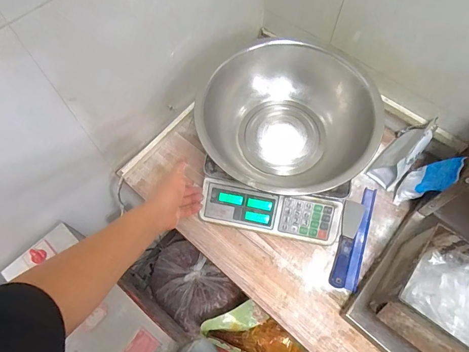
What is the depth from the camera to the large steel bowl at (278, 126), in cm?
71.6
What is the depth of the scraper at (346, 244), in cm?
75.7
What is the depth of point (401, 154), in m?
0.78
